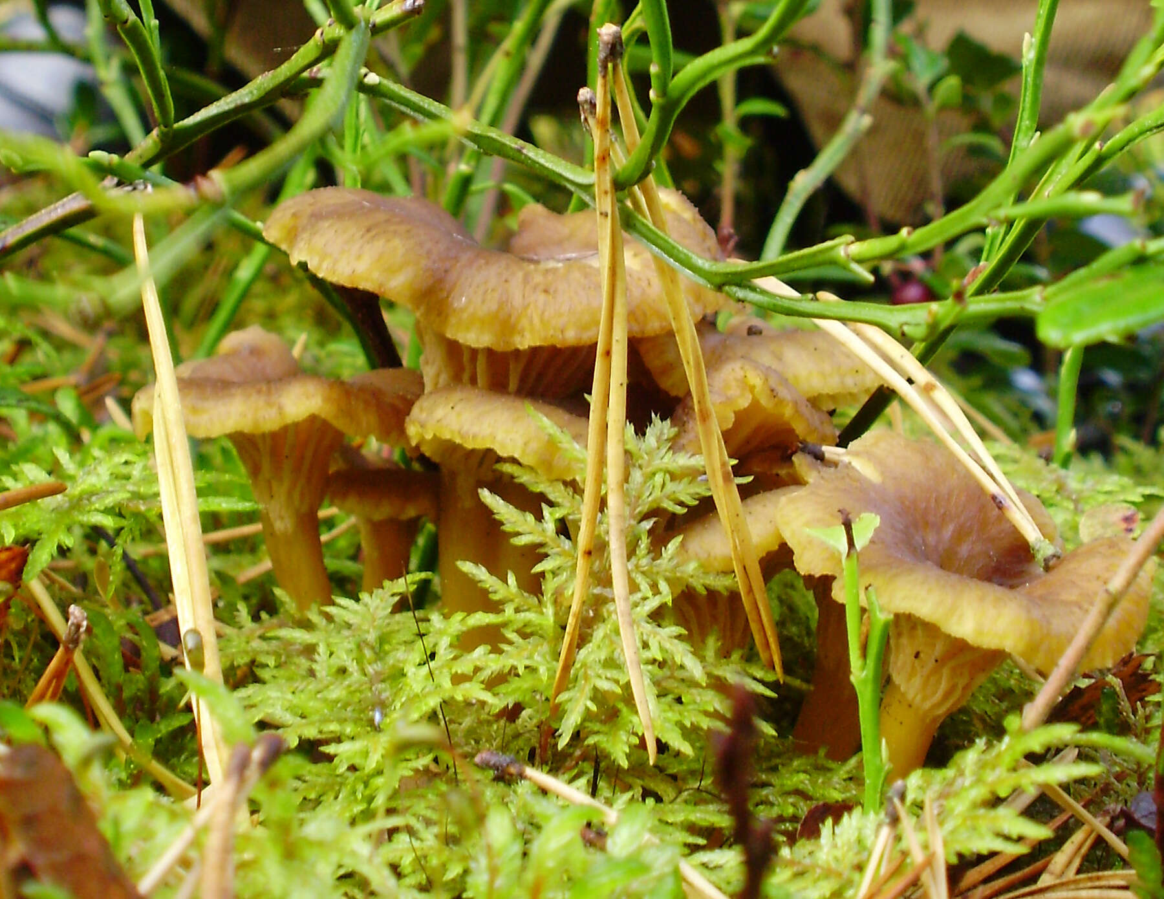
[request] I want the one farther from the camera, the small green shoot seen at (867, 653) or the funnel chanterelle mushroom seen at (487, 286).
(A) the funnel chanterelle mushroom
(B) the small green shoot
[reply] (A)
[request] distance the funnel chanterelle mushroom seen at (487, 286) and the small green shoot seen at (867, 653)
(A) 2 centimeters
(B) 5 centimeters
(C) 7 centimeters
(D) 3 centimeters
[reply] (B)
